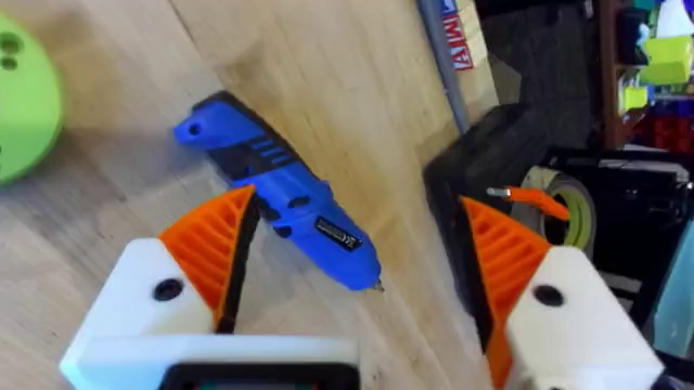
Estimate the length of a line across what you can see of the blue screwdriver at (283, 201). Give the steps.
Physical size ≈ 4.6 cm
Opposite edges: (266, 220), (311, 172)
Apparent size = √((311 - 266)² + (220 - 172)²) = 66 px
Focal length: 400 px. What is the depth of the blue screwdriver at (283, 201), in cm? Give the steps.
Depth = focal length · physical size / apparent size = 400 · 4.6 / 66 = 27.9 cm
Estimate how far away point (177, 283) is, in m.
0.164
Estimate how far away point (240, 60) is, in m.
0.278
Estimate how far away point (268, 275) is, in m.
0.314
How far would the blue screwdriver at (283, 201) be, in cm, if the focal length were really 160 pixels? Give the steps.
Depth = focal length · physical size / apparent size = 160 · 4.6 / 66 = 11.2 cm
